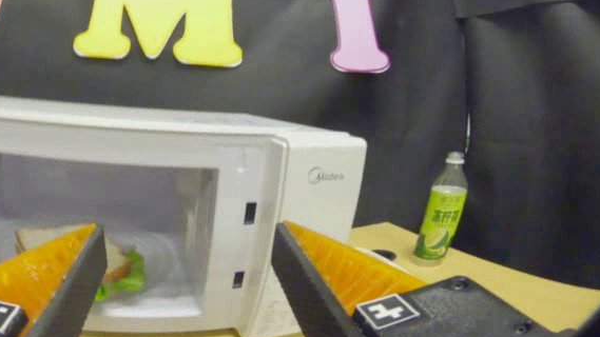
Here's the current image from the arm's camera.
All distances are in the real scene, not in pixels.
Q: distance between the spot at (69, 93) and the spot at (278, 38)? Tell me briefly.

Roughly 0.464 m.

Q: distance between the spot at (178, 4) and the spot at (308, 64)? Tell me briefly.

Roughly 0.325 m.

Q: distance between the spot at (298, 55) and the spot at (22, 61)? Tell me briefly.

Roughly 0.585 m.

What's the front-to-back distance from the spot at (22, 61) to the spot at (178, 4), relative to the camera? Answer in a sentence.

Depth difference is 0.152 m.

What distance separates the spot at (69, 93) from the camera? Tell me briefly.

Depth: 0.491 m.

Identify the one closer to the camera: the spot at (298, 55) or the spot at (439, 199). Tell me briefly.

the spot at (439, 199)

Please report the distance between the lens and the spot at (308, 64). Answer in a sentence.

It's roughly 0.731 m from the lens.

